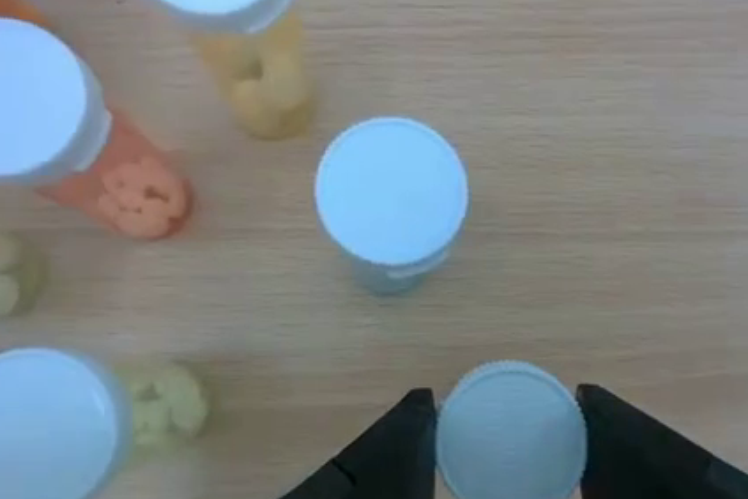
(1) What's the distance between the gripper's fingertips and the small round bottle, in millimeters? No need to be exact. Digits only.
Solution: 15
